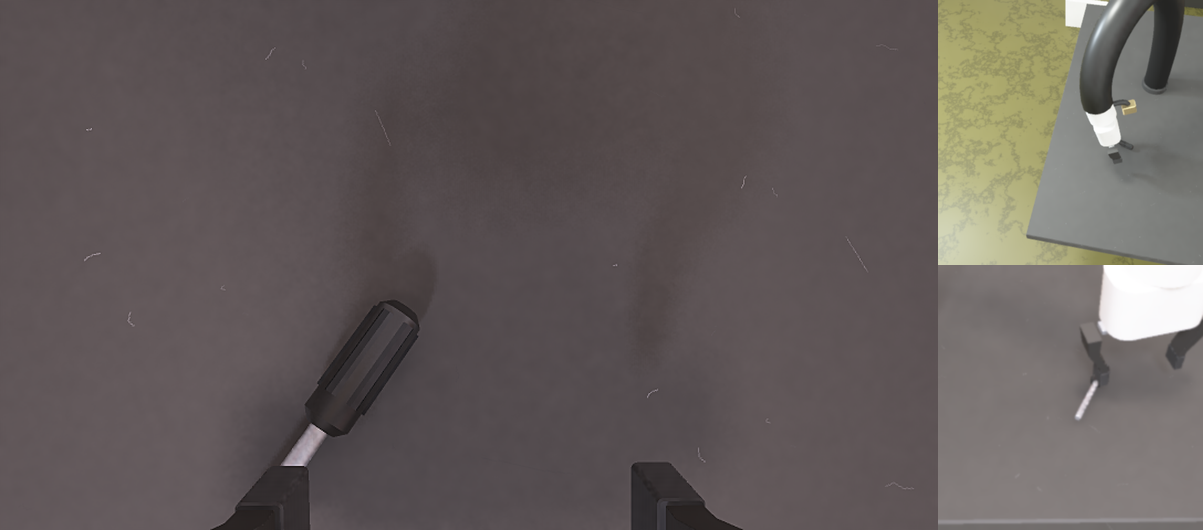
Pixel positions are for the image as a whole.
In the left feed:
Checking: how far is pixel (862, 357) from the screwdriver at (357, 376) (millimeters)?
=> Somewhere around 186mm.
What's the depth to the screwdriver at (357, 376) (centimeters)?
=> The depth is 16.2cm.
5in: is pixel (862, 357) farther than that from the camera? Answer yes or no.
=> Yes
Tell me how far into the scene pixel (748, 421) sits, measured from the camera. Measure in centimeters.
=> Roughly 19.1cm.
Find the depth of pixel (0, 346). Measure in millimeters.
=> I'd estimate 166mm.
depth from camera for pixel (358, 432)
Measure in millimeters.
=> Around 173mm.
